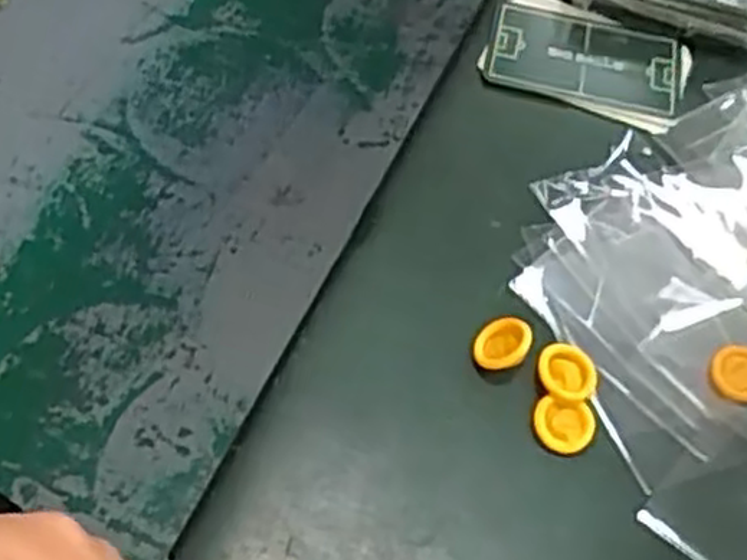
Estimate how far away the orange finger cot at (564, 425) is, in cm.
31.4
